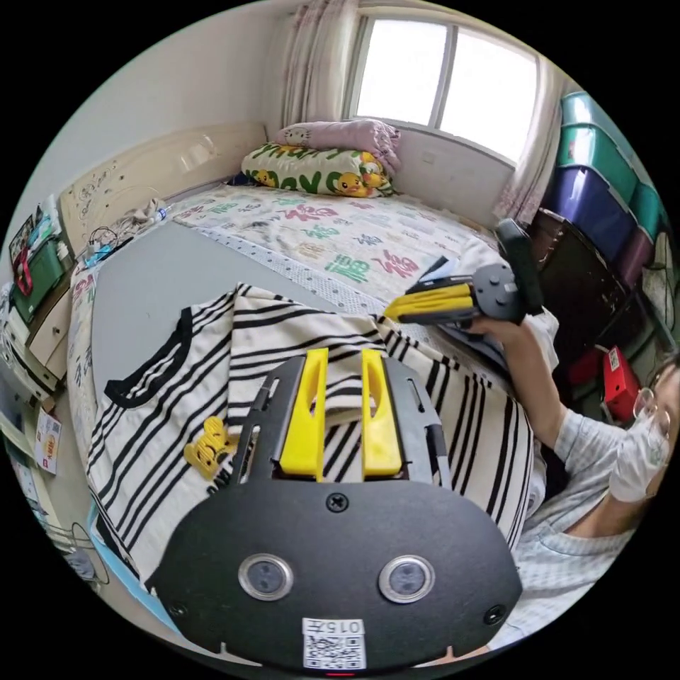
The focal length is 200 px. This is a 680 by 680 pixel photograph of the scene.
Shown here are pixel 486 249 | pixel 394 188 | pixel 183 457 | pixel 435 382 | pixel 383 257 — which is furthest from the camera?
pixel 394 188

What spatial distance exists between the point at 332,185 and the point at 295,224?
0.704 metres

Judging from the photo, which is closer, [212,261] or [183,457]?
[183,457]

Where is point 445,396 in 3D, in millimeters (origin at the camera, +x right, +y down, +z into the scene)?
(200, 95, 347)

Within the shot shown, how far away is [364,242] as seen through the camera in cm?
72.1

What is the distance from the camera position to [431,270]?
1.940 feet

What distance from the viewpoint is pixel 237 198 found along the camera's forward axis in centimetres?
110.5

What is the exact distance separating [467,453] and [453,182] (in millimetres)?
2142

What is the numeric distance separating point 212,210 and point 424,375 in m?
1.533

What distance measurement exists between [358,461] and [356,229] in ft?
2.883

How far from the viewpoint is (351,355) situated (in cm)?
36.1

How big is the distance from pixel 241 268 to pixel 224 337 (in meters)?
0.279

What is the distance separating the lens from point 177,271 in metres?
0.517

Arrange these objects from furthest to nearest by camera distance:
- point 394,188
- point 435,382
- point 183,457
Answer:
1. point 394,188
2. point 435,382
3. point 183,457

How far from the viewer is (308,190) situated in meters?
1.209

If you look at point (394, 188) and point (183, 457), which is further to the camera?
point (394, 188)

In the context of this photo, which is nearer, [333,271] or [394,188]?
[333,271]

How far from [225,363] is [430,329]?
1.519 ft

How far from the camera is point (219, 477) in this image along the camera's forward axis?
226mm

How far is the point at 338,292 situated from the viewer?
0.509 m

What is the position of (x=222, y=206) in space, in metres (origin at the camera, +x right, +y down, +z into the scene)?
(-0.813, -0.954, 1.003)

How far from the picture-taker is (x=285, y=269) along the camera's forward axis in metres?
0.549

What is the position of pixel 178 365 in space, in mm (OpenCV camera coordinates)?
(-331, 38, 318)
